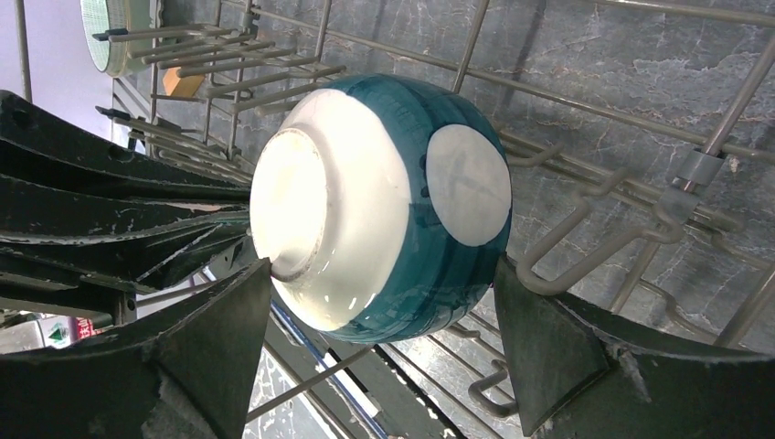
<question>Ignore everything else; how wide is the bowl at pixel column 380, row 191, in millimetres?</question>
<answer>Approximately 92 millimetres.</answer>
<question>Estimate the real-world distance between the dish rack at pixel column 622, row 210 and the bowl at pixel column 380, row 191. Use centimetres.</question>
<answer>14.0 centimetres</answer>
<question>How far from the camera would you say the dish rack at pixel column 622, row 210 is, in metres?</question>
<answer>It's about 0.191 metres away.</answer>
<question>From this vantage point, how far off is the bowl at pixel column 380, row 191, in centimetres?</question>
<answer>It's 11.6 centimetres away.</answer>
